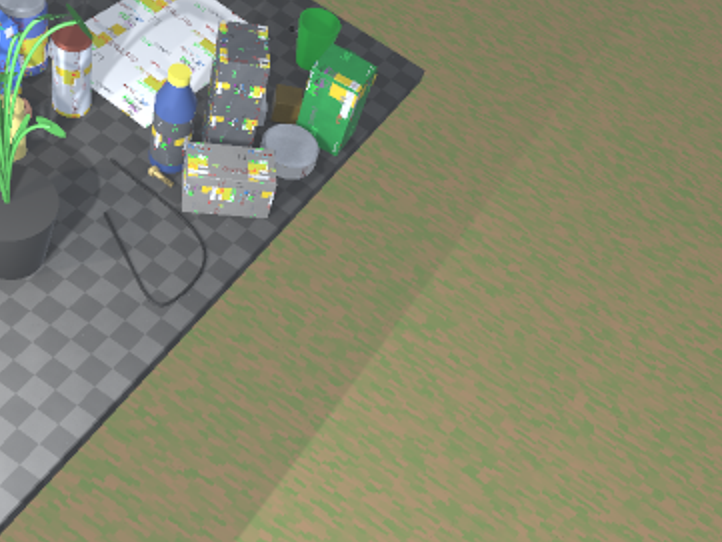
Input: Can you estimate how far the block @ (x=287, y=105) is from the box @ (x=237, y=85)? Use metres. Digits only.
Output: 0.19
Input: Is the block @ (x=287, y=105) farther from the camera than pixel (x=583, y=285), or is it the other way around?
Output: pixel (x=583, y=285)
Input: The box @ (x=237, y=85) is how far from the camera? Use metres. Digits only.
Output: 1.26
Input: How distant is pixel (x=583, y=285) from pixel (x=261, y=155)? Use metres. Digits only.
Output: 1.40
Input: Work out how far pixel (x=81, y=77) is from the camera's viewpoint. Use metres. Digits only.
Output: 1.31
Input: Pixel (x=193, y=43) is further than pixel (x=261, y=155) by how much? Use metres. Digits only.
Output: 0.20
